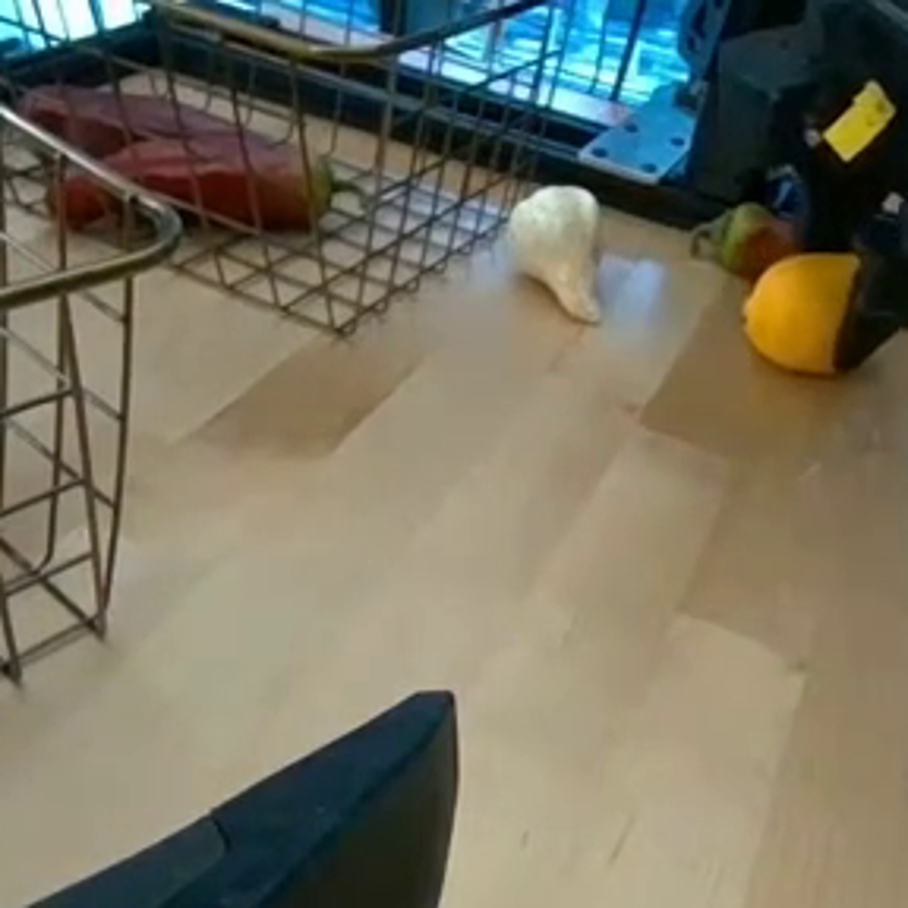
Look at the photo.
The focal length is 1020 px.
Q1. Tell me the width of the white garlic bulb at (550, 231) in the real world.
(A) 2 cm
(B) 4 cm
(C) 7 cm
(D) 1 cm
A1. (B)

